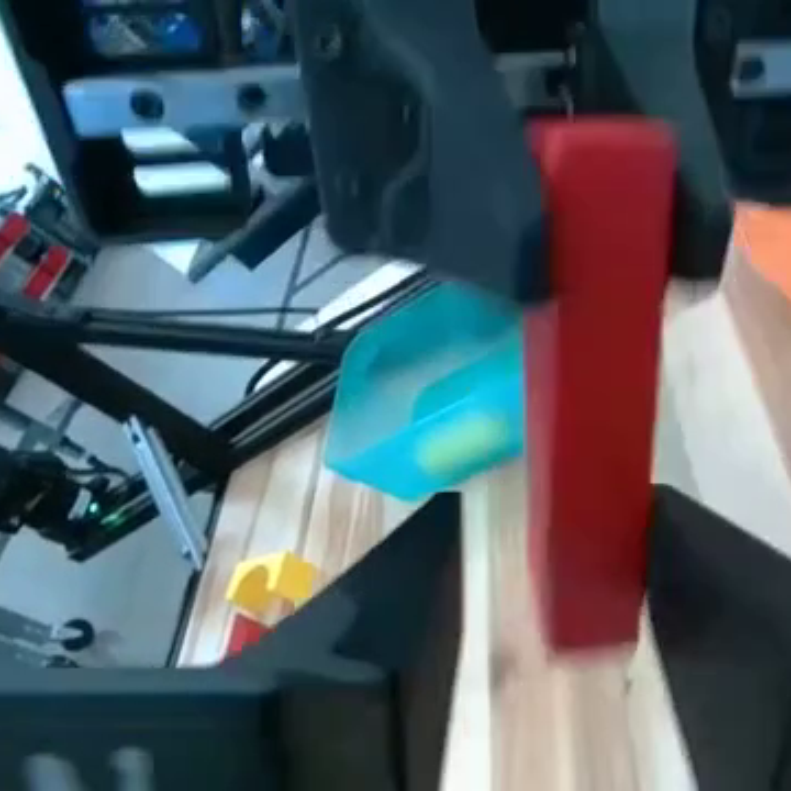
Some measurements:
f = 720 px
**Question:** Is the yellow cube leftwards compared to the claw?
**Answer:** yes

**Question:** In the image, to point at the red bar near 605,157, up or down for the end effector?
**Answer:** Head up to aim at the red bar near 605,157.

**Question:** how far ahead along the gripper direction is the yellow cube
**Answer:** 0.328 meters forward.

